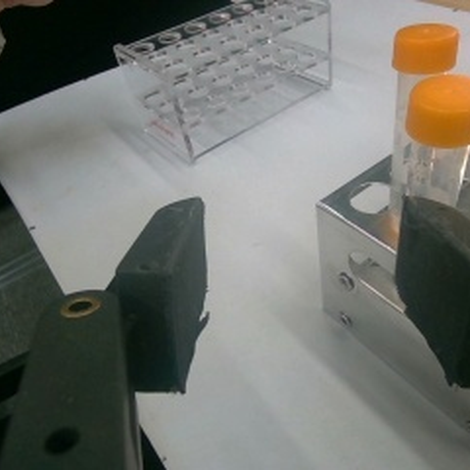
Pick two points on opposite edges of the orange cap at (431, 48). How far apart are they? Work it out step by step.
Physical span ~ 2.0 cm
Endpoints: (394, 48), (457, 48)
Apparent span = 457 - 394 = 63 px
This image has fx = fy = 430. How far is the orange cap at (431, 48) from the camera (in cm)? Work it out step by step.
Distance from the camera = focal length * physical span / apparent span = 430 * 2.0 / 63 = 13.7 cm
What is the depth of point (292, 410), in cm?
18.5
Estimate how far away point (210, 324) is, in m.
0.223
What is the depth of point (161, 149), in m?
0.348
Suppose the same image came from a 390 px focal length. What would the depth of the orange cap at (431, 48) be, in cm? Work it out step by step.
Distance from the camera = focal length * physical span / apparent span = 390 * 2.0 / 63 = 12.4 cm
